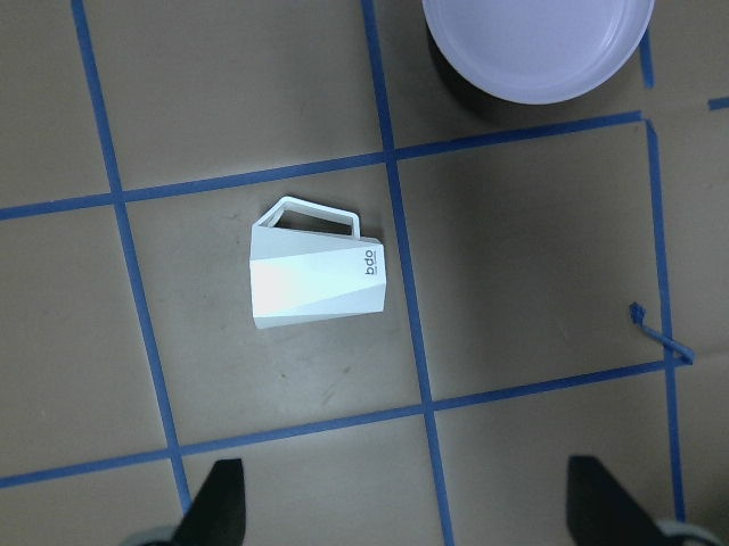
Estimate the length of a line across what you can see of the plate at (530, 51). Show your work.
Actual span ≈ 16.1 cm
Edges: (442, 51), (632, 51)
Span in pixels = 632 - 442 = 190 px
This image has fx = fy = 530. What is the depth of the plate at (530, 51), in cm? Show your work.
Depth = focal length × actual span / span in pixels = 530 × 16.1 / 190 = 44.9 cm
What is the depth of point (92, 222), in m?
0.46
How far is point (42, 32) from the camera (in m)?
0.43
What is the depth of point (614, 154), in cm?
48.2
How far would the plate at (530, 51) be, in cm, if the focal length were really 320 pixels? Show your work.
Depth = focal length × actual span / span in pixels = 320 × 16.1 / 190 = 27.1 cm
